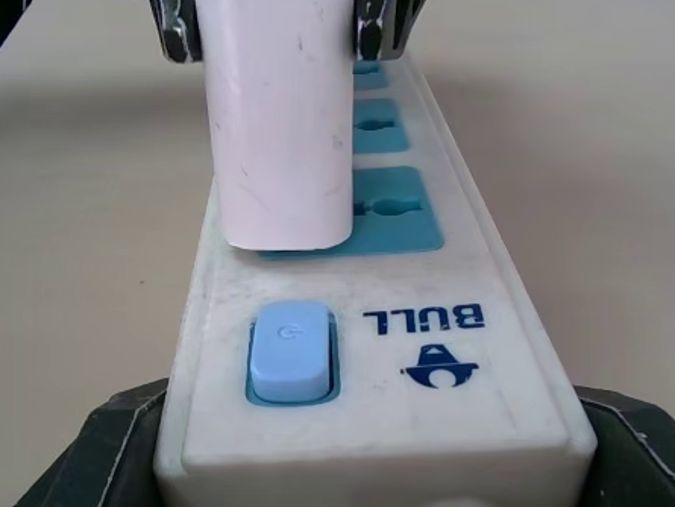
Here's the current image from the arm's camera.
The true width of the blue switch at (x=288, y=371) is 0.010 m.
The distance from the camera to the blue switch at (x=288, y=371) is 0.076 m.
